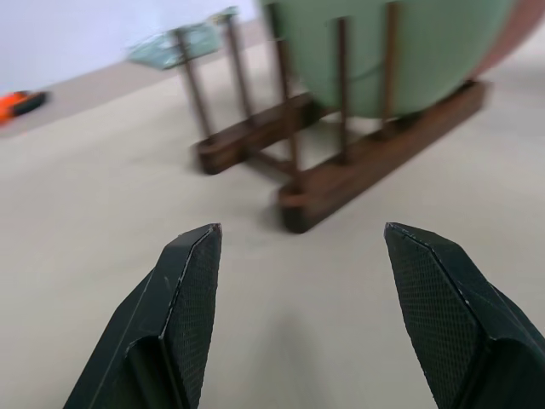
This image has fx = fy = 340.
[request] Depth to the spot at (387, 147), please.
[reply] 20.4 cm.
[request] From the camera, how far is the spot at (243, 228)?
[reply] Roughly 19.1 cm from the viewpoint.
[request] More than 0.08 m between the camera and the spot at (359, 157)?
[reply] Yes
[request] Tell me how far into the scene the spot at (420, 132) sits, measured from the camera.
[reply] It's roughly 21.8 cm from the lens.
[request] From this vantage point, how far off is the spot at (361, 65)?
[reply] Depth: 20.3 cm.
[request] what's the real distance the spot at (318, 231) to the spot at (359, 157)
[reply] Around 5.3 cm, point to point.
